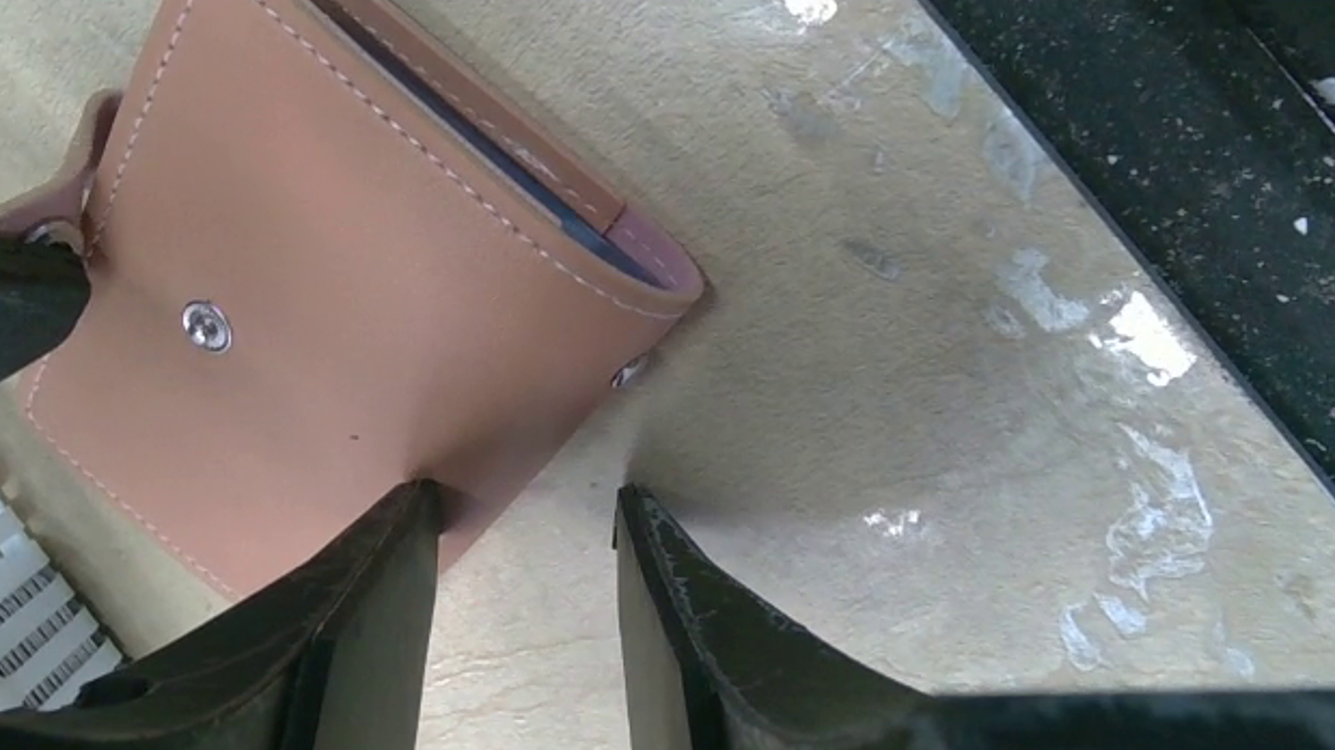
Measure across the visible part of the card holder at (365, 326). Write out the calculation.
Real size ≈ 8.6 cm
Edges: (89, 111), (525, 483)
Size in the image = √((525 - 89)² + (483 - 111)²) = 573 px
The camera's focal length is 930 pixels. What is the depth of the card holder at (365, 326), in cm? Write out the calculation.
Depth = focal length × real size / size in the image = 930 × 8.6 / 573 = 14.0 cm
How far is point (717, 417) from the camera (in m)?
0.14
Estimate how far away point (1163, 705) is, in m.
0.03
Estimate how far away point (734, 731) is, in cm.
5.8
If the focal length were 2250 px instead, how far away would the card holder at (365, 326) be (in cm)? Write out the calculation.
Depth = focal length × real size / size in the image = 2250 × 8.6 / 573 = 33.8 cm
